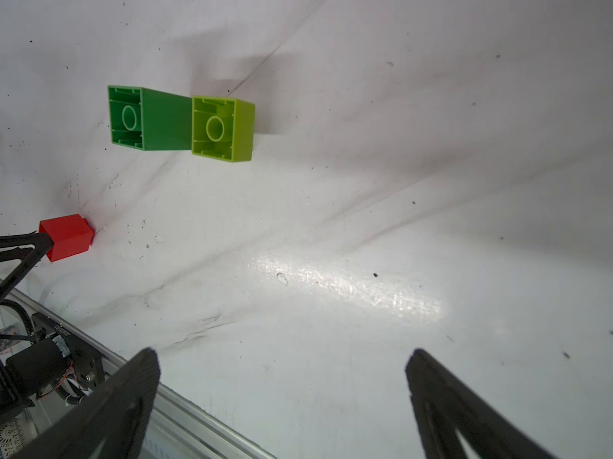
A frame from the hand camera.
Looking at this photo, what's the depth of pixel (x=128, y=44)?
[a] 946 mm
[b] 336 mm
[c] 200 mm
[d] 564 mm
c
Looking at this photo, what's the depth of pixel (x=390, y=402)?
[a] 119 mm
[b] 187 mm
b
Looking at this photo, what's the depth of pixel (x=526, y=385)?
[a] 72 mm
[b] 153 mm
b
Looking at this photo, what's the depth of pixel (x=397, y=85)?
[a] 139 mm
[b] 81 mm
a
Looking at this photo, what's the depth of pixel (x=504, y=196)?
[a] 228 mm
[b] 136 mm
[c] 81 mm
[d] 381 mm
b
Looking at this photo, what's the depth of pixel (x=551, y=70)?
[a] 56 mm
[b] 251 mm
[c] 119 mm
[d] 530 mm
c
